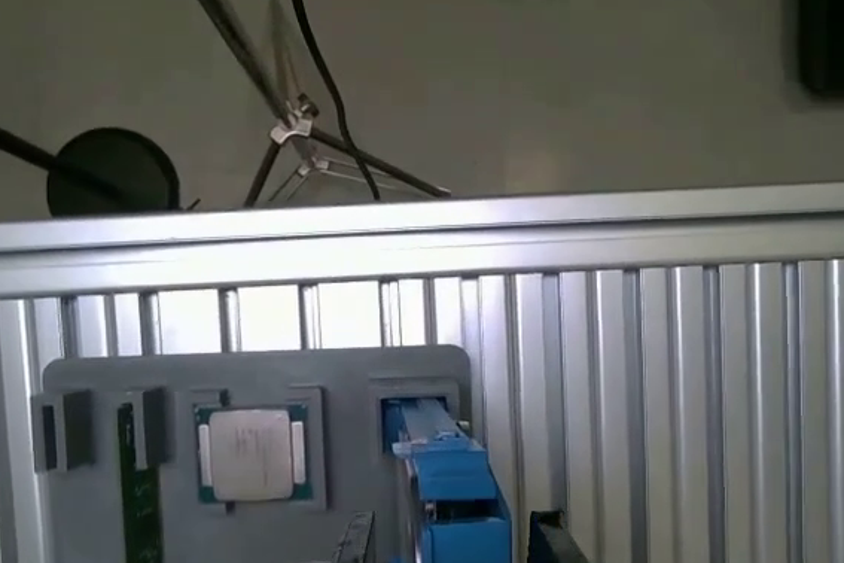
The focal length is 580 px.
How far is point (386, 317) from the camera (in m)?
0.288
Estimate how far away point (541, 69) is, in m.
1.091
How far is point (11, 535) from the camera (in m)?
0.290
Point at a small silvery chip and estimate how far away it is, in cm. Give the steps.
Position in the image: (249, 441)
Edge pixels: (250, 410), (250, 501)
Span in the image = 501 − 410 = 91 px
True span ≈ 4.3 cm
Distance = focal length × true span / span in the image = 580 × 4.3 / 91 = 27.4 cm
